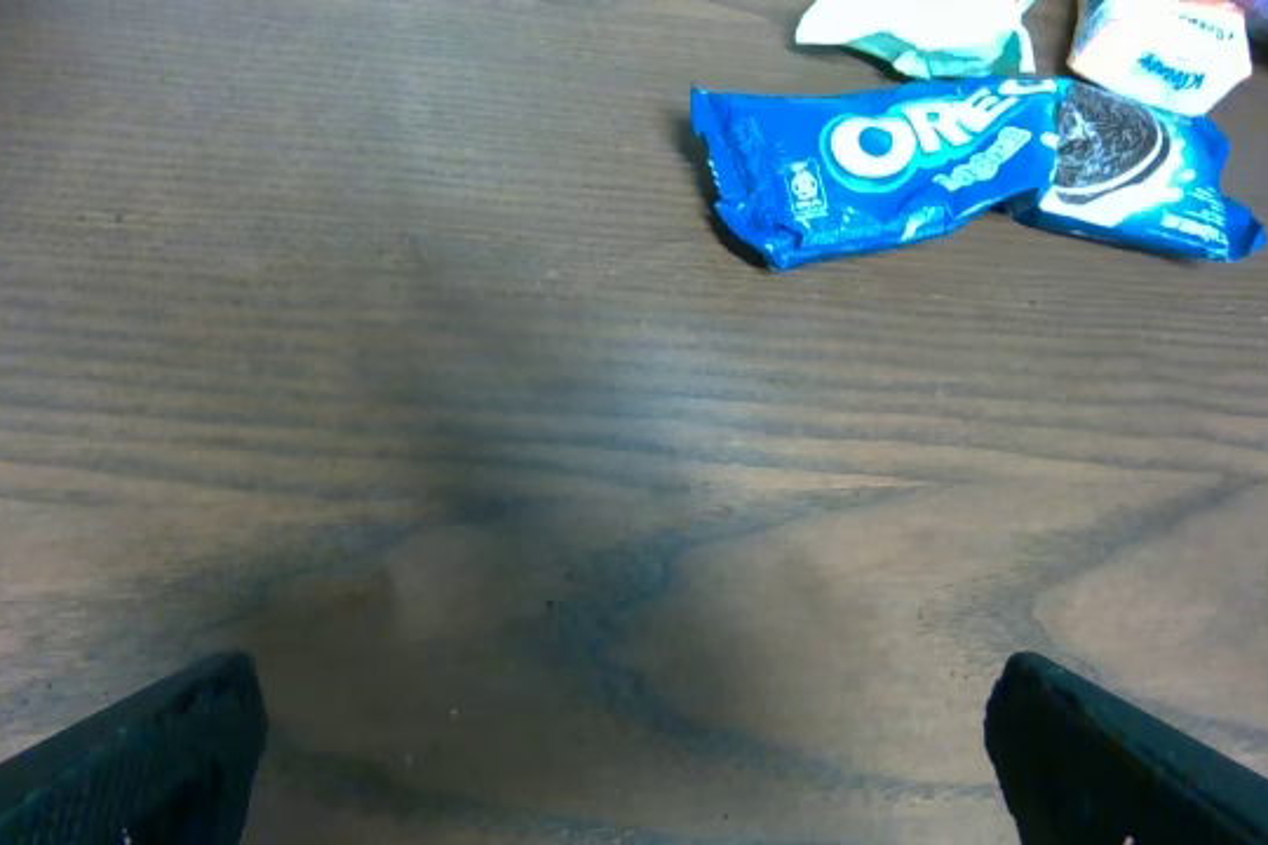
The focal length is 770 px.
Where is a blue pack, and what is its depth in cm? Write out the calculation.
Position in the image: (862, 172)
Edges: (714, 179), (1052, 168)
Size in the image = √((1052 - 714)² + (179 - 168)²) = 338 px
Actual size ≈ 10.1 cm
Distance = focal length × actual size / size in the image = 770 × 10.1 / 338 = 23.0 cm
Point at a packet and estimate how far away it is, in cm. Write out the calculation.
Position in the image: (947, 38)
Edges: (797, 39), (1029, 39)
Size in the image = 1029 - 797 = 232 px
Actual size ≈ 7.5 cm
Distance = focal length × actual size / size in the image = 770 × 7.5 / 232 = 24.9 cm
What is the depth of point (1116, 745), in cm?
7.2
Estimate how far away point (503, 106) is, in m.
0.236
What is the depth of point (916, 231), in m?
0.224
